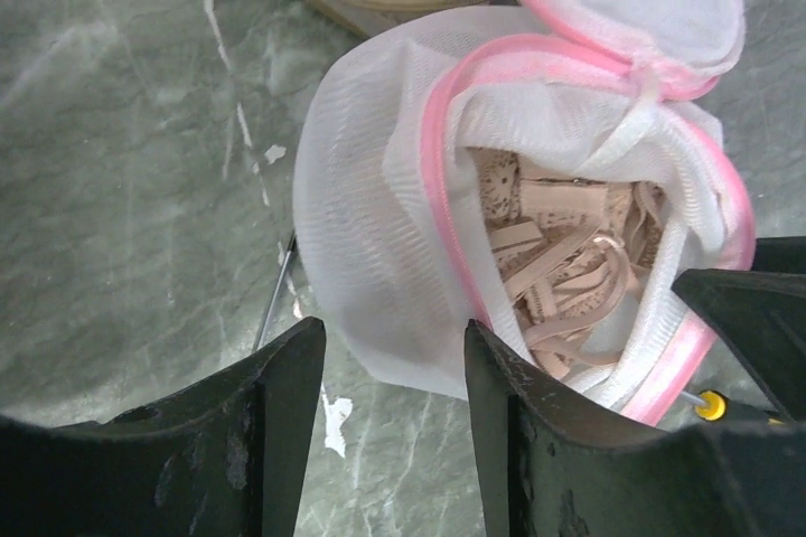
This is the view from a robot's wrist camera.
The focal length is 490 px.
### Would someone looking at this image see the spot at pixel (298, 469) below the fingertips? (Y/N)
Y

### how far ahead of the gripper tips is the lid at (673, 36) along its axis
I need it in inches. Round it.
roughly 4 in

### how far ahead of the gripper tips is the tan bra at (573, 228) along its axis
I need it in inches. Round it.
roughly 2 in

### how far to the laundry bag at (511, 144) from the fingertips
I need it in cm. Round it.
roughly 7 cm

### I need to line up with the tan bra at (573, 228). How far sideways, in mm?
71 mm right

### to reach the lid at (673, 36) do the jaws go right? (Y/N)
Y

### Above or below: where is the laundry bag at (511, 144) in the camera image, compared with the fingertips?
above

